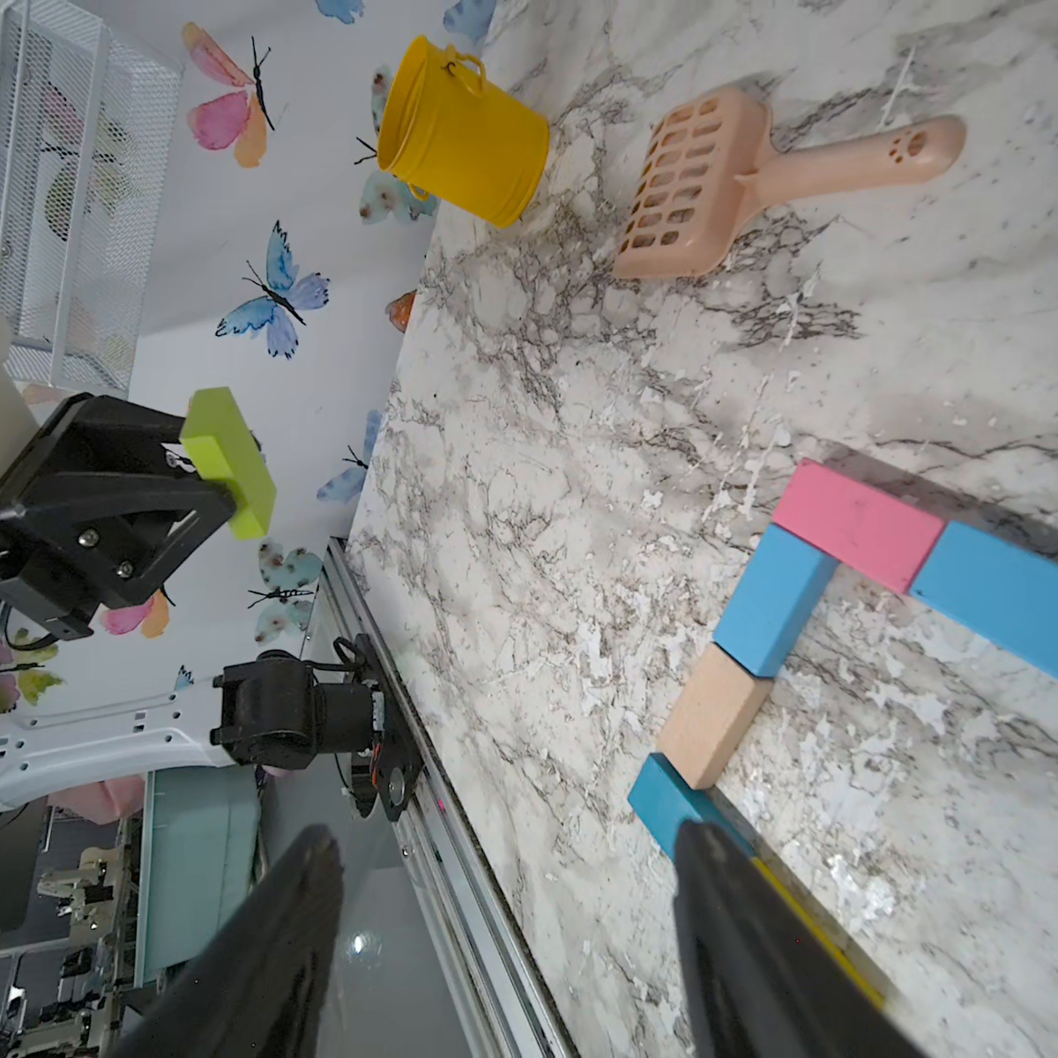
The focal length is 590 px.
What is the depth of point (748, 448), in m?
0.293
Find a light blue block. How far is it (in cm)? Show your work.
Location: (661, 799)
Endpoints: (657, 842), (709, 798)
Span in pixels = sqrt((709 - 657)^2 + (842 - 798)^2) = 68 px
True span ≈ 3.4 cm
Depth = focal length * true span / span in pixels = 590 * 3.4 / 68 = 29.5 cm
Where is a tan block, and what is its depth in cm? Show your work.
Location: (720, 699)
Endpoints: (676, 770), (740, 666)
Span in pixels = sqrt((740 - 676)^2 + (770 - 666)^2) = 122 px
True span ≈ 5.8 cm
Depth = focal length * true span / span in pixels = 590 * 5.8 / 122 = 28.0 cm
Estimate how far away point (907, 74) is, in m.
0.253
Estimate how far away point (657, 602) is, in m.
0.328
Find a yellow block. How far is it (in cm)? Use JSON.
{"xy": [220, 446], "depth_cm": 22.7}
